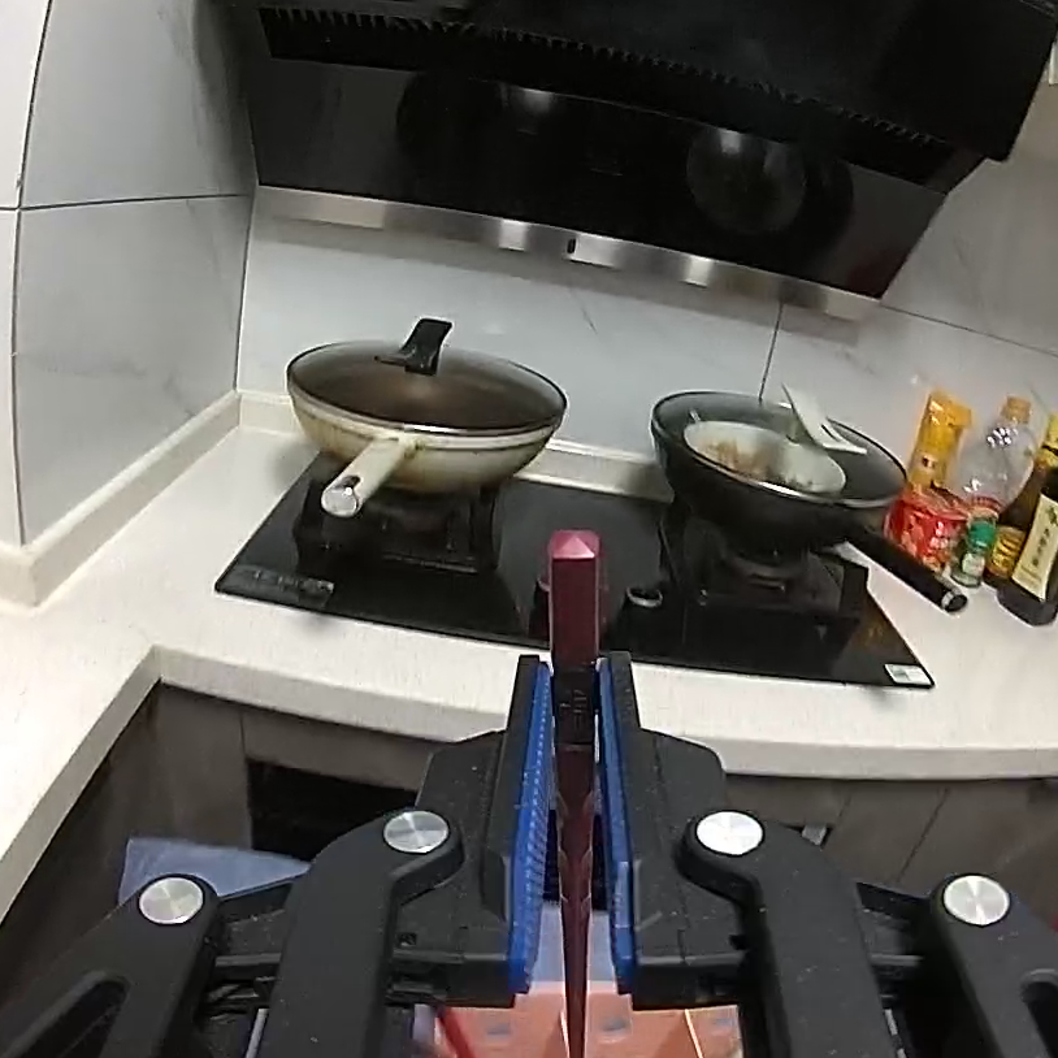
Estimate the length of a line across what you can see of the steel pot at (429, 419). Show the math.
True size: about 17.2 cm
Edges: (410, 336), (452, 490)
Size in the image = sqrt((452 - 410)^2 + (490 - 336)^2) = 160 px
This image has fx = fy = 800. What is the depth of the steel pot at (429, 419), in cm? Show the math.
Depth = focal length * true size / size in the image = 800 * 17.2 / 160 = 86.0 cm
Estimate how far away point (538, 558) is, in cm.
92.4
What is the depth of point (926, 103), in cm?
72.1
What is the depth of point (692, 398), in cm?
103.7
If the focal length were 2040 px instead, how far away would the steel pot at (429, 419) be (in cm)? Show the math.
Depth = focal length * true size / size in the image = 2040 * 17.2 / 160 = 219.3 cm
